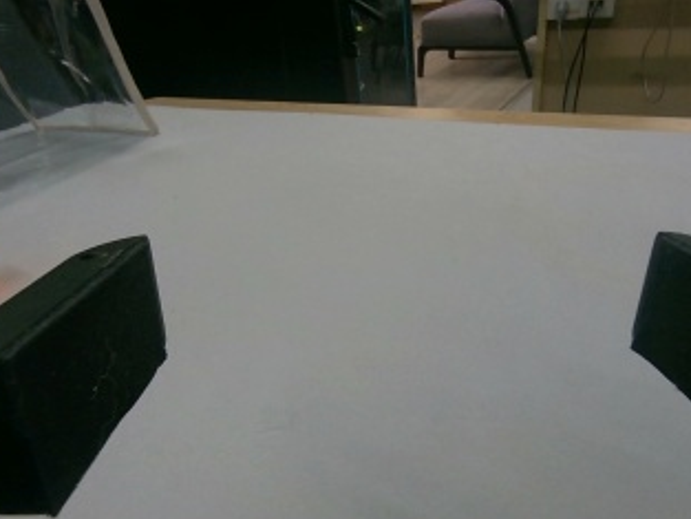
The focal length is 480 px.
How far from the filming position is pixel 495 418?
0.163 meters

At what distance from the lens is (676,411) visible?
6.02 inches

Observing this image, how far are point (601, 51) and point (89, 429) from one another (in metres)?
1.512

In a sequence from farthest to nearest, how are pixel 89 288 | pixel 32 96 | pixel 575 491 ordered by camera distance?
pixel 32 96 → pixel 575 491 → pixel 89 288

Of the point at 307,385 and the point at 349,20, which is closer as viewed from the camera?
the point at 307,385

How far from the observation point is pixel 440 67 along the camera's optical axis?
8.256ft

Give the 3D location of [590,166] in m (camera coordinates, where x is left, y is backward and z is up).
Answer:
(-0.161, -0.308, 0.061)

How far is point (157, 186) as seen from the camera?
39.5cm

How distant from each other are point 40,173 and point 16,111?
18.1 centimetres

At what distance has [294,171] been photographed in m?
0.381

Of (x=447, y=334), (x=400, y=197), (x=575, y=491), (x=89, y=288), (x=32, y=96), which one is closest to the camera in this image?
(x=89, y=288)

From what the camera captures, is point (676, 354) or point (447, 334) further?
point (447, 334)

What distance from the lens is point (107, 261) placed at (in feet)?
0.251

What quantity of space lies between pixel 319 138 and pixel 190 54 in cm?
78.2

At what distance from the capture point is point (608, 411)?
0.158m

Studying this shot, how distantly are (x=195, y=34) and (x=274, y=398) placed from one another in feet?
3.505

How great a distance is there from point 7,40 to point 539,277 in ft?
1.971

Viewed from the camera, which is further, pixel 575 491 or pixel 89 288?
pixel 575 491

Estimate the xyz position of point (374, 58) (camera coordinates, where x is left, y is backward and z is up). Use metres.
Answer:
(-0.074, -1.217, 0.511)

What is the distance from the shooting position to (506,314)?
0.205 meters

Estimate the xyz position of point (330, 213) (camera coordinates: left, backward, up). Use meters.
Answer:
(0.010, -0.308, 0.030)

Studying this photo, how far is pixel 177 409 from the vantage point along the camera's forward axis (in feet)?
0.621

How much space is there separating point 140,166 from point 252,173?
0.411 ft
